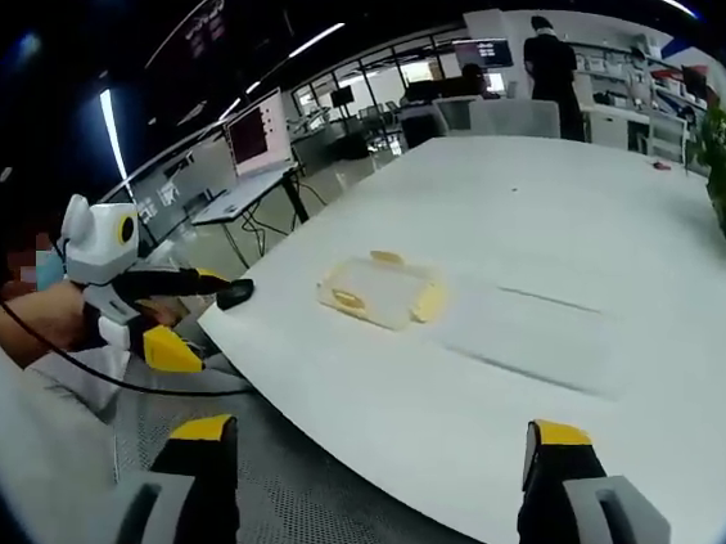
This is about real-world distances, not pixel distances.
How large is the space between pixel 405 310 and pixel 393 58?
562.6 centimetres

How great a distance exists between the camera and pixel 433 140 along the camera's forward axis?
1056 millimetres

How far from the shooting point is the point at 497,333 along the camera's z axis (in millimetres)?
266

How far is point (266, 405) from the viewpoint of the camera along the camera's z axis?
311 mm

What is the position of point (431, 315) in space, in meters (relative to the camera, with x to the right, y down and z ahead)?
(0.084, 0.054, 0.323)

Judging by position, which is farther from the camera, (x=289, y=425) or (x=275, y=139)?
(x=275, y=139)

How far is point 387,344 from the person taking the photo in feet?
1.03

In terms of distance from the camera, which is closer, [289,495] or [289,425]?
[289,495]

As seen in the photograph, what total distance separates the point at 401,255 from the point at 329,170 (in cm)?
453.1

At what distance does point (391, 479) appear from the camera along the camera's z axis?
0.19 meters

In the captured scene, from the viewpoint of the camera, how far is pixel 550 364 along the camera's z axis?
211 mm

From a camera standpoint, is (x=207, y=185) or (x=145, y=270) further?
(x=207, y=185)

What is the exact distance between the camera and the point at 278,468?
216 millimetres

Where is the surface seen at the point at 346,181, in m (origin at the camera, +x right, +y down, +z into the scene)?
(-0.238, -1.246, 3.601)

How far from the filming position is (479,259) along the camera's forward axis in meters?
0.37

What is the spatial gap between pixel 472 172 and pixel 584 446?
2.277ft

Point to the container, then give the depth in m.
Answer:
(382, 288), 0.389 m

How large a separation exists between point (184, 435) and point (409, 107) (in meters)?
4.54
